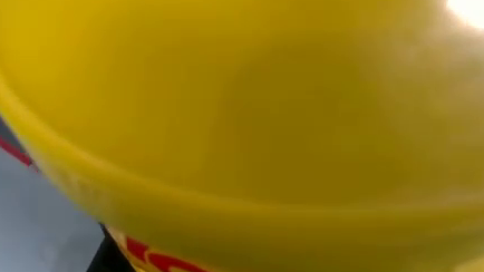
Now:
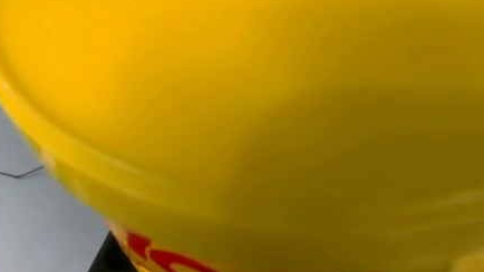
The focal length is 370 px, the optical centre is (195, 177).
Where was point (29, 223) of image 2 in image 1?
out of view
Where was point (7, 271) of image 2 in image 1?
out of view
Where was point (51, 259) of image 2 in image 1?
out of view
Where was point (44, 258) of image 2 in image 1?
out of view
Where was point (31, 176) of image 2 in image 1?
out of view
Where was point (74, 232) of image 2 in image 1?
out of view
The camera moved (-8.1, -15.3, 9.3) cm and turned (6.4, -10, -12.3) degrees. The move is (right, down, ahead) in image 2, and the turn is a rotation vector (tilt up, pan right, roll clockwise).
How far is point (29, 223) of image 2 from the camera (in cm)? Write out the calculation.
Same point in image 1: out of view, so can't triangulate
Depth by eye ≈ 136.3 cm
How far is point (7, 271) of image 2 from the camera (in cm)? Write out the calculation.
Same point in image 1: out of view, so can't triangulate
Depth by eye ≈ 128.7 cm
